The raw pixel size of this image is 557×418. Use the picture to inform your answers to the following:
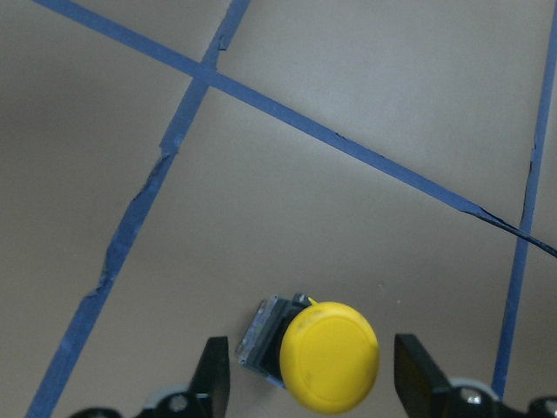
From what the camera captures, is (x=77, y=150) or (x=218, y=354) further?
(x=77, y=150)

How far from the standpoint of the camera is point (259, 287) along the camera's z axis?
0.732 feet

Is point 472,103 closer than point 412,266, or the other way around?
point 412,266

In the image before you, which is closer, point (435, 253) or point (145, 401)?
point (145, 401)

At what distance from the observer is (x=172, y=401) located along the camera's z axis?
109 mm

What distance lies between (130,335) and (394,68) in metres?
0.235

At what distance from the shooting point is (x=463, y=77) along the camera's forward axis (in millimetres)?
300

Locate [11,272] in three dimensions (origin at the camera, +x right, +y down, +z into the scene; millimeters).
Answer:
(-124, 28, 186)

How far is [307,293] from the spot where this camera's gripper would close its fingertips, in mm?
71

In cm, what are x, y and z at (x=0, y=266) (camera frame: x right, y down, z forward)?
(-12.8, 2.6, 18.5)

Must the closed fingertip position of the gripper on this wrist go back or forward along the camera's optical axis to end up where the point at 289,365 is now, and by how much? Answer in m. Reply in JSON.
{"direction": "back", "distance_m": 0.019}

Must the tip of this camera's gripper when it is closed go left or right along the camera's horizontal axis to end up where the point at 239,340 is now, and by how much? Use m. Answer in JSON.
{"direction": "left", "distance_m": 0.033}

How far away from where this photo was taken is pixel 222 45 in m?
0.239

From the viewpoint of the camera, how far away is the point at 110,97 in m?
0.215

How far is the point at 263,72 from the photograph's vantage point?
0.245 meters

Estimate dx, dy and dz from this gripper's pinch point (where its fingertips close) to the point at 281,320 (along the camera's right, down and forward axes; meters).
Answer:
(-0.011, -0.005, 0.033)

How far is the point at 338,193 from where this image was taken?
9.83 inches

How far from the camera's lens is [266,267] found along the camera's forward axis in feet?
0.743

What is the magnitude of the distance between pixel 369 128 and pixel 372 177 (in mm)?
33

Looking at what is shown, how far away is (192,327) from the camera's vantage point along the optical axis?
0.208 m

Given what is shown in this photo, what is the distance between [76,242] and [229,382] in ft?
0.350

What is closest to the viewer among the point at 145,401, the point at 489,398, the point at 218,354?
the point at 489,398

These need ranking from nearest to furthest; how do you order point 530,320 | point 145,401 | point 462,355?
point 145,401, point 462,355, point 530,320

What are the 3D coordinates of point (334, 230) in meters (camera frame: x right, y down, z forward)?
(0.033, 0.012, 0.244)

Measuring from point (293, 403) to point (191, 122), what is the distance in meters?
0.164

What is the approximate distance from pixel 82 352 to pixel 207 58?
16.9cm

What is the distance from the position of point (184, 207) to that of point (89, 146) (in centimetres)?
5.7
